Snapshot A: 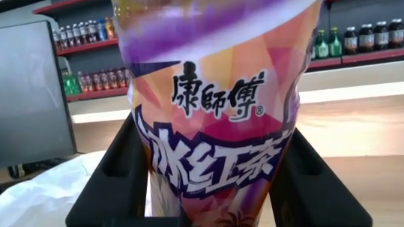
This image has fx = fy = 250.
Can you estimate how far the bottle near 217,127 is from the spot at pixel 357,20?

The straight-line distance between the spot at pixel 357,20 and the bottle near 217,127 is 198.0 cm.

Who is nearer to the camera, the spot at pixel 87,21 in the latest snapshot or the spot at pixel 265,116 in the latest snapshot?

Depth-wise, of the spot at pixel 87,21 in the latest snapshot and the spot at pixel 265,116 in the latest snapshot, the nearer is the spot at pixel 265,116 in the latest snapshot.

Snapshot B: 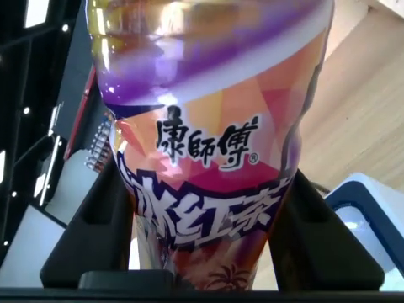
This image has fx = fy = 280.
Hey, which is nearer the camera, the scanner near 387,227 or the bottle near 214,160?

Of the two, the scanner near 387,227 and the bottle near 214,160, the one nearest the camera is the bottle.

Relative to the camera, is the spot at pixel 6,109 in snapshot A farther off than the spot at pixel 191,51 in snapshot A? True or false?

true

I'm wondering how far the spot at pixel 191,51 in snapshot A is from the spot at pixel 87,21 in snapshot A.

The estimated distance from the spot at pixel 191,51 in snapshot A to the spot at pixel 87,21 in snapshot A is 213.1 cm.

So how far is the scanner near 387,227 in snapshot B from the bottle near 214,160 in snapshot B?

Going straight from the scanner near 387,227 in snapshot B to the bottle near 214,160 in snapshot B covers 13.8 cm.

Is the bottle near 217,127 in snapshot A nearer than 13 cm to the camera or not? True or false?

true

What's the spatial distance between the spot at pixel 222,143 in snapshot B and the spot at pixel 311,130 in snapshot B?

The estimated distance from the spot at pixel 311,130 in snapshot B to the spot at pixel 222,143 in snapshot B is 37.4 cm.

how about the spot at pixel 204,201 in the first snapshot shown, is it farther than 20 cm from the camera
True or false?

false

